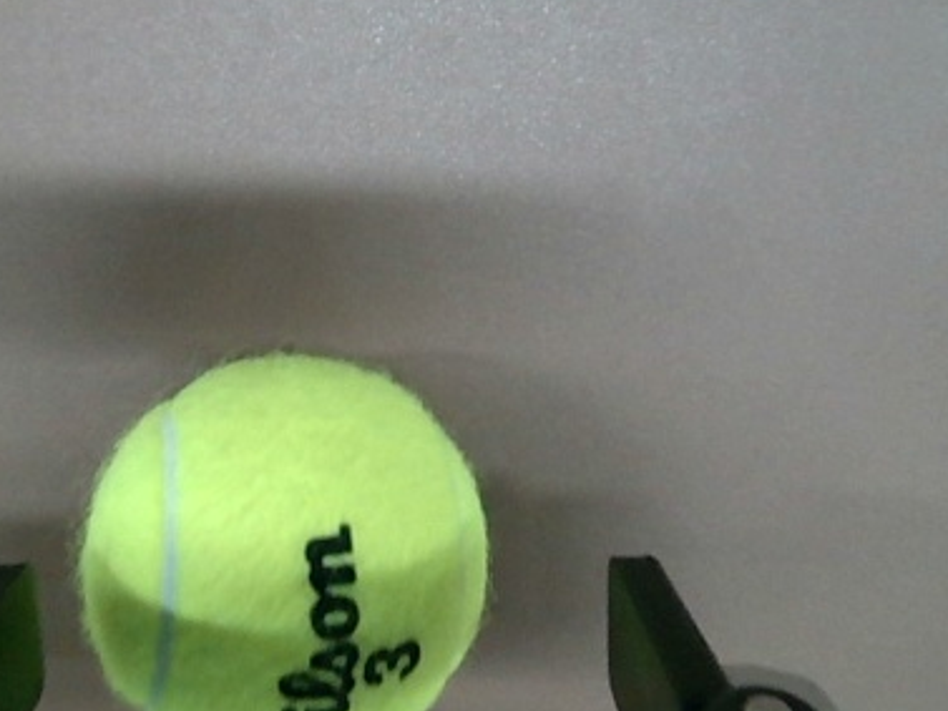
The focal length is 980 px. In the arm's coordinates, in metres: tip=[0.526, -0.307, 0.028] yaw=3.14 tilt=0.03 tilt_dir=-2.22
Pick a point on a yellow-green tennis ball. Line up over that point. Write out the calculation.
Yellow-green tennis ball: pixel (280, 564)
Going straight down, the gripper lands at: (326, 606)
Error right in the image ~ -0.006 m
Error up in the image ~ 0.018 m
Image right, in the arm's axes = (cos(yaw), sin(yaw)) = (cos(3.14), sin(3.14)) = (-1.000, 0.002)
Image up, in the arm's axes = (-sin(yaw), cos(yaw)) = (-0.002, -1.000)
Move = error right * image right + error up * image up = -0.006 * (-1.000, 0.002) + 0.018 * (-0.002, -1.000) = (0.006, -0.018) m
New position = tip + move = (0.526, -0.307) + (0.006, -0.018) = (0.532, -0.325) m
Distance to move = sqrt(0.006**2 + (-0.018)**2) = 0.019 m
Lined up before moving (within 0.02 m)? 0.019 < 0.02, so yes
